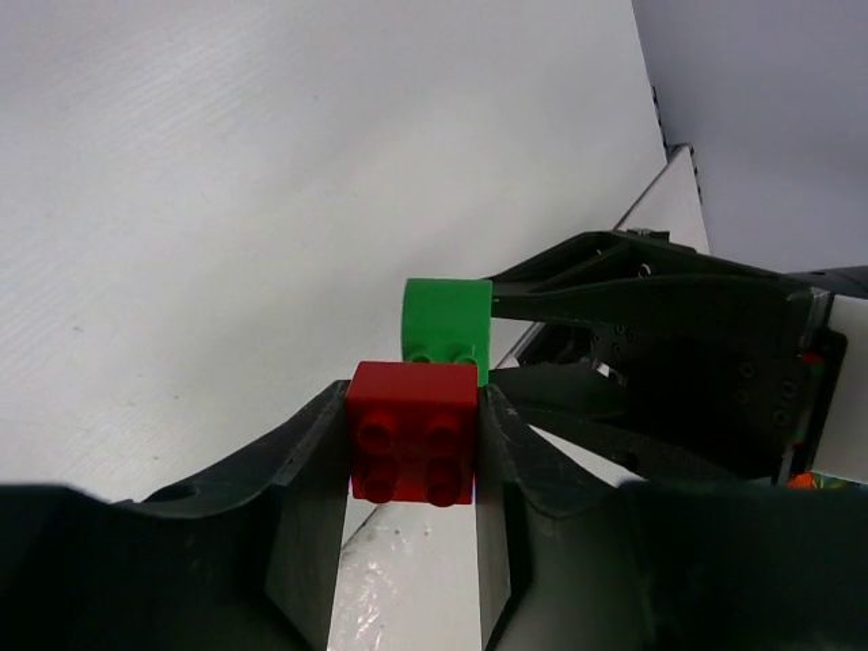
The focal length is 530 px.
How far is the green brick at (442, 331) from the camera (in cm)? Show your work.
True size ≈ 3.1 cm
Opposite edges: (401, 330), (489, 333)
Apparent size = √((489 − 401)² + (333 − 330)²) = 88 px
Depth = focal length × true size / apparent size = 530 × 3.1 / 88 = 18.7 cm
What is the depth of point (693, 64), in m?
0.61
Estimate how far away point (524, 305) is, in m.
0.20
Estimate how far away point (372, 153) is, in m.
0.39
